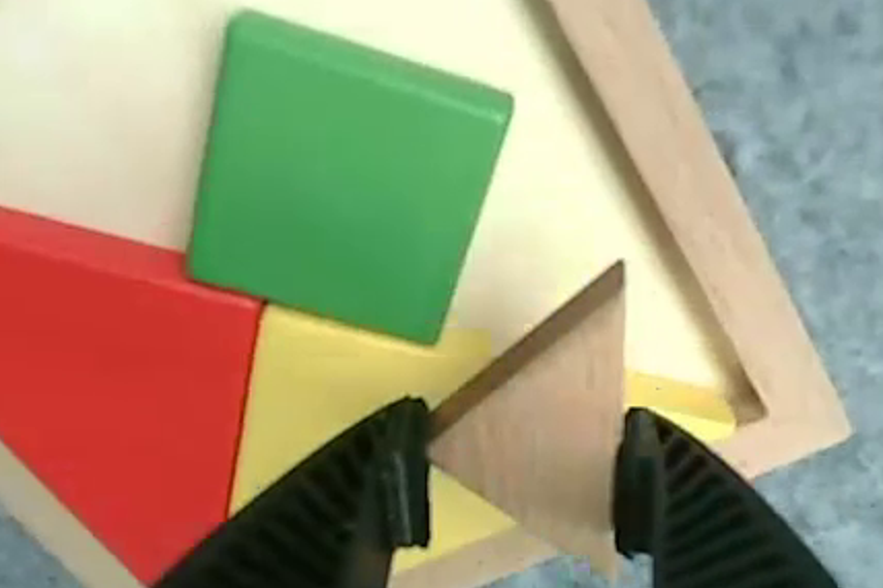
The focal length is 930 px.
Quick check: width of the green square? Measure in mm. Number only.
35
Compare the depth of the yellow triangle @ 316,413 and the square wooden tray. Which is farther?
yellow triangle
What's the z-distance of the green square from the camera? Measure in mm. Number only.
117
